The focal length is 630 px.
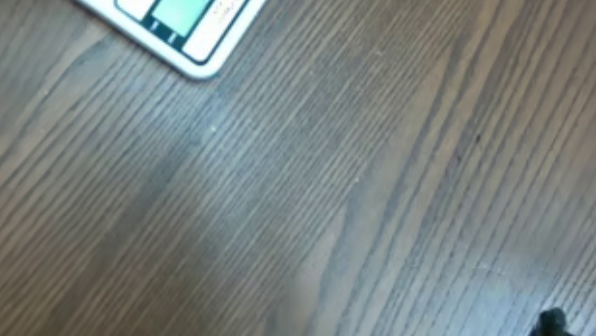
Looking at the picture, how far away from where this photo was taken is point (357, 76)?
341 mm

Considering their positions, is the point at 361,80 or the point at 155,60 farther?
the point at 361,80

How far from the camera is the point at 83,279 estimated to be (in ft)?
1.018

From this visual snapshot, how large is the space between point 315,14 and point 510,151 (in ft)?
0.430

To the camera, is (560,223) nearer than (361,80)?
No

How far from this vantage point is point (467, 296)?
35.3 cm

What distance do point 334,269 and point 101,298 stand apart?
0.399ft

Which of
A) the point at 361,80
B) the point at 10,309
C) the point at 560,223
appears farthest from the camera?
the point at 560,223

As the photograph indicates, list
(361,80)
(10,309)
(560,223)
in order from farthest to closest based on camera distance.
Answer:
(560,223) → (361,80) → (10,309)

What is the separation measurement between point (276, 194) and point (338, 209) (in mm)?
34

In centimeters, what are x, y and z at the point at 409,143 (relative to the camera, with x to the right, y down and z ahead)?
(5.9, -1.3, 34.7)

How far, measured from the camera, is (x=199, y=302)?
0.322m

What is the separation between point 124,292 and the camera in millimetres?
314

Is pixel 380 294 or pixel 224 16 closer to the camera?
pixel 224 16

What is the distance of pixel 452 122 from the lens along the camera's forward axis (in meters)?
0.352

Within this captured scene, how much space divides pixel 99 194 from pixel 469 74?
0.210m

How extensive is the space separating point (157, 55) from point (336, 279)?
14.9 cm

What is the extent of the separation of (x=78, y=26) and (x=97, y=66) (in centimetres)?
2.3

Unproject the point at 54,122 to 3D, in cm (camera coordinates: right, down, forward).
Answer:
(-12.4, -2.3, 30.7)

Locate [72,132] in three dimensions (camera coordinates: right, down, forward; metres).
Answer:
(-0.115, -0.018, 0.309)

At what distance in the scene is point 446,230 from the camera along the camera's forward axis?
1.150 feet

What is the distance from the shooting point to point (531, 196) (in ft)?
1.184

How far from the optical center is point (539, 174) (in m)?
0.362
